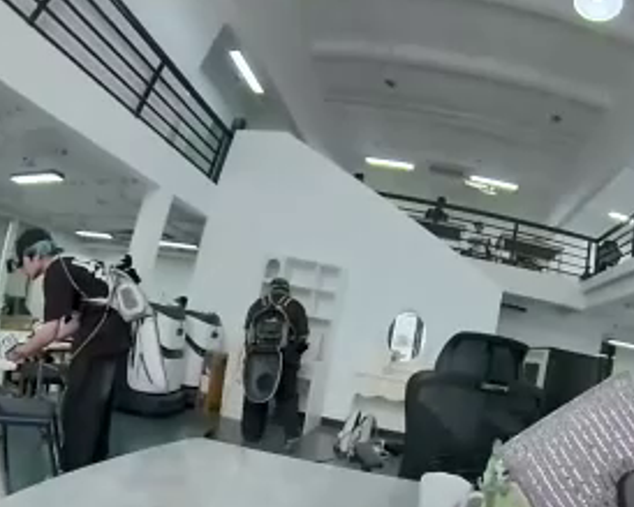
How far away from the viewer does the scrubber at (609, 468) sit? 0.10 m
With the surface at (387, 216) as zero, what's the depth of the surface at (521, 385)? -3.35 m
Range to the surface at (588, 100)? 3.85 m
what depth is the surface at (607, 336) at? 3.93 m
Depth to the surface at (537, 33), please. 3.66 m
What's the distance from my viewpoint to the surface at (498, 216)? 5.22 m
